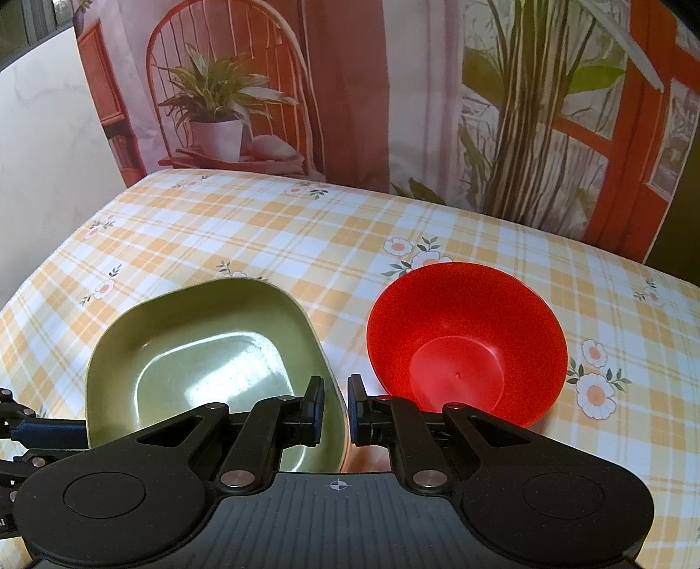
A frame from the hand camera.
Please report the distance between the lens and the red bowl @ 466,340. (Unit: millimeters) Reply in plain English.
Estimated at 220 millimetres.
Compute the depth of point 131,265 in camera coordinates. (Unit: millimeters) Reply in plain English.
About 333 millimetres.
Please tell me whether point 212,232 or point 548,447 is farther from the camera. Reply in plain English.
It's point 212,232.
